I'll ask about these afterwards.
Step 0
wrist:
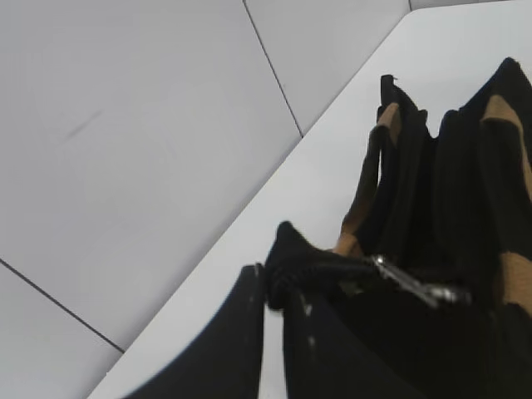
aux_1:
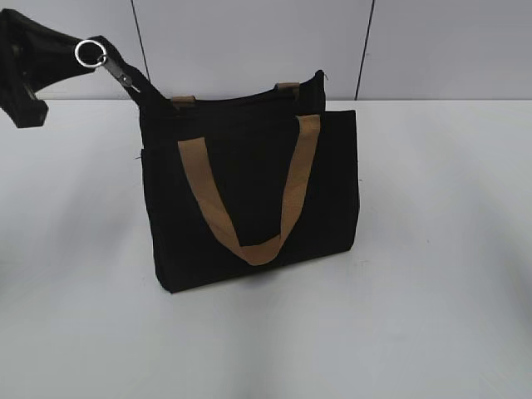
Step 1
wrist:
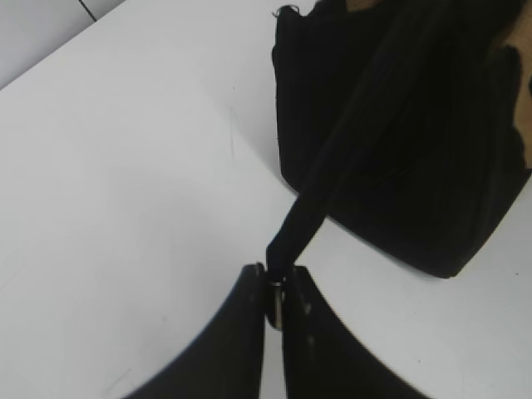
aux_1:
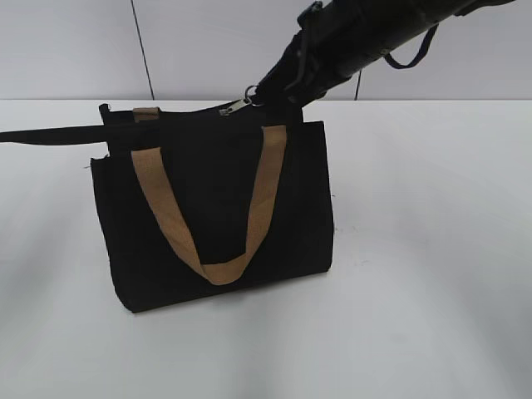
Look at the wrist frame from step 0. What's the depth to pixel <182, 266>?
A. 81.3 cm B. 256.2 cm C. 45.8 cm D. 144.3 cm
C
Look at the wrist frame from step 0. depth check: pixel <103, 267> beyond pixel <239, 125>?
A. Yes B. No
B
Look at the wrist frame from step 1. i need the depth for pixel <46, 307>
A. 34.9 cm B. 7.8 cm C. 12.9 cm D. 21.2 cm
A
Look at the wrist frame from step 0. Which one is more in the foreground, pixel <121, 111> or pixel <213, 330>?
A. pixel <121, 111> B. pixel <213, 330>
B
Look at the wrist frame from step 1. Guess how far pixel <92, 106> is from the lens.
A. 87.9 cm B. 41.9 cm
B
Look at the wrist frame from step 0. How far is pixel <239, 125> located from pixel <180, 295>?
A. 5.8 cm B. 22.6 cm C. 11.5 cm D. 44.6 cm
B
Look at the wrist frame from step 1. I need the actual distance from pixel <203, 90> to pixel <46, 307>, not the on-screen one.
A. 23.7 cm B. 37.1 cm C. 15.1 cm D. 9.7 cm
A
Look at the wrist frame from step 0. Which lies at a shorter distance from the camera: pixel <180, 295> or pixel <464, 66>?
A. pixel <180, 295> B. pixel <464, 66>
A
